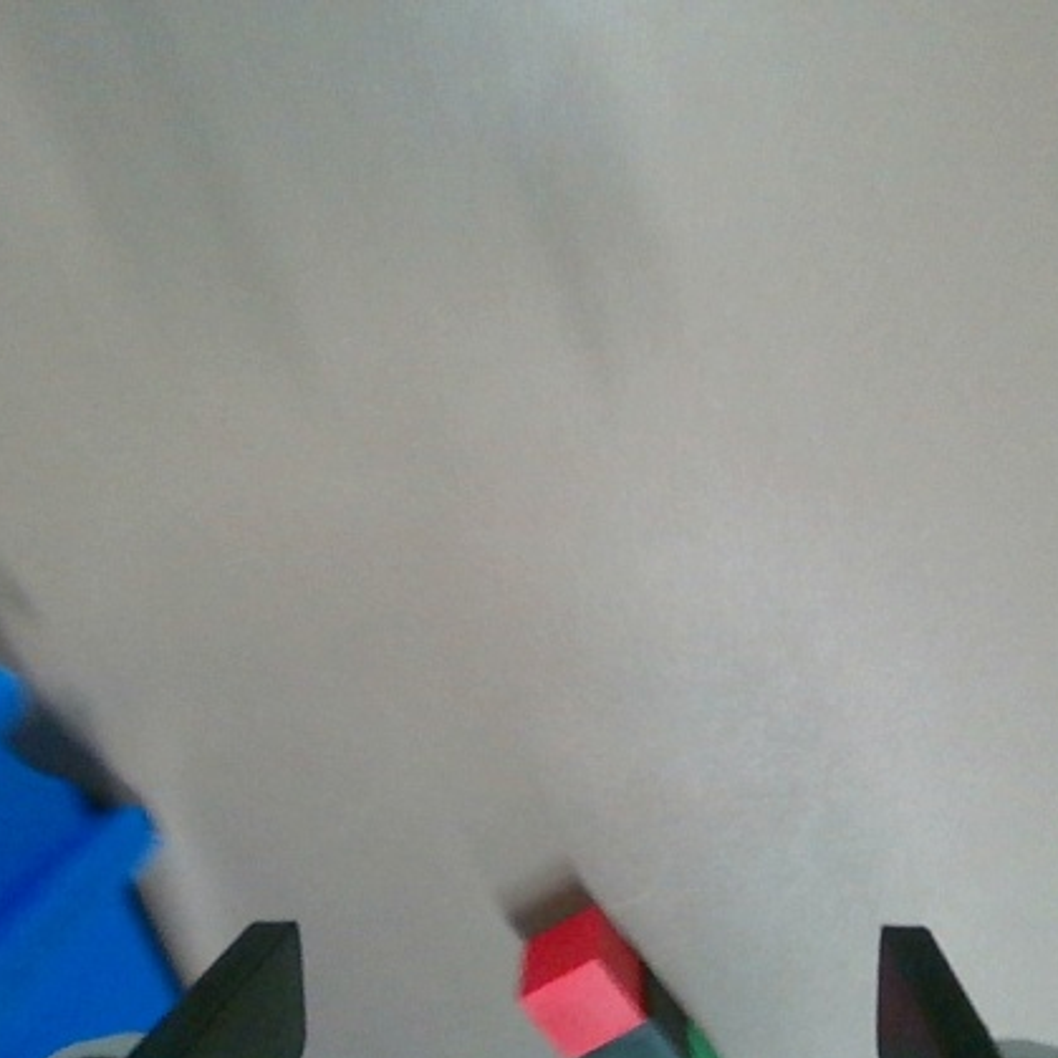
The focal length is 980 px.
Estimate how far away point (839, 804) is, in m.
0.37
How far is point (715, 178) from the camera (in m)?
0.30
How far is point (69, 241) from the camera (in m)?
0.30
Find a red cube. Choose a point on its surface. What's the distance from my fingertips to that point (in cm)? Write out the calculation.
Where the fingertips would meet: pixel (592, 986), depth ≈ 16.4 cm
Red cube: pixel (582, 996), depth ≈ 35.3 cm
Forward = object depth - fingertip depth = 35.3 - 16.4 = 18.9 cm
Right of the fingertips ≈ -1.6 cm
Down from the fingertips ≈ 7.5 cm
Distance = √(forward² + right² + down²) = √(18.9² + (-1.6)² + 7.5²) = 20.4 cm
